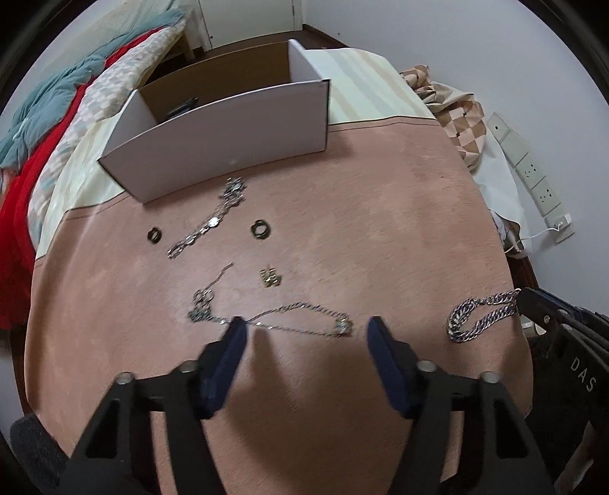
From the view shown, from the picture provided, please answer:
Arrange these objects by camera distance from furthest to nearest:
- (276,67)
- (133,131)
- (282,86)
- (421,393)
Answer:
(276,67), (133,131), (282,86), (421,393)

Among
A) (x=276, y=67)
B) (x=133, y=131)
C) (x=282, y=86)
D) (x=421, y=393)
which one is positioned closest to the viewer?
(x=421, y=393)

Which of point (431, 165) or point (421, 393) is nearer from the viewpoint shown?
point (421, 393)

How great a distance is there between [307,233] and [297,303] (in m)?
0.048

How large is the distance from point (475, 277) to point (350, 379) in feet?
0.387

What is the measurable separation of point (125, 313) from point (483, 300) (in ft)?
0.910

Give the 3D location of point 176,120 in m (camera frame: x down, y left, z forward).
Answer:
(-0.090, 0.085, 0.115)

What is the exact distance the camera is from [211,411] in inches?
2.44

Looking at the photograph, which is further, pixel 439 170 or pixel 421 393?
pixel 439 170

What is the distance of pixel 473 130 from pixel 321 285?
682 mm

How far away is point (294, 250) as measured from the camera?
0.155 metres

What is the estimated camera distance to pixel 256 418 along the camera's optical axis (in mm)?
118

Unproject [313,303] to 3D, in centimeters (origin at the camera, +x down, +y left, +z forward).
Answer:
(2.8, -0.4, 14.2)

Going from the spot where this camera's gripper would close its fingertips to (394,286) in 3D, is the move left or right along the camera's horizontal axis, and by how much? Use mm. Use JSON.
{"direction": "right", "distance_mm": 58}

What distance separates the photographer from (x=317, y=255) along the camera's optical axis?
153 mm

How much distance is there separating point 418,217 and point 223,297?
151 millimetres

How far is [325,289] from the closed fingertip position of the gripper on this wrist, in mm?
24

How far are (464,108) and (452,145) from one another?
53.6cm

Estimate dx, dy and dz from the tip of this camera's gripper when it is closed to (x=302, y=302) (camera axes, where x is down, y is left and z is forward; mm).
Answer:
(-8, 2, 12)

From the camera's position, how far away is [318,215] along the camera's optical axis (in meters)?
0.163

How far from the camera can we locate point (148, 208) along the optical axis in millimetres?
174

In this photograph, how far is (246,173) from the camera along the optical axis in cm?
18.0

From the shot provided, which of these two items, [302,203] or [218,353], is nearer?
[218,353]

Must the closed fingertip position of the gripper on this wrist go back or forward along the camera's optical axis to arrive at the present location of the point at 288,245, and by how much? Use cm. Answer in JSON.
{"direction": "forward", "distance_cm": 2.6}

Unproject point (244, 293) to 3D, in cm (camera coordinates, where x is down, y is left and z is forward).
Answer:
(2.3, 4.0, 14.6)

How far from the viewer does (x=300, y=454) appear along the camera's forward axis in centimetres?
10.8

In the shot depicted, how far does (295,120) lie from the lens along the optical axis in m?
0.148
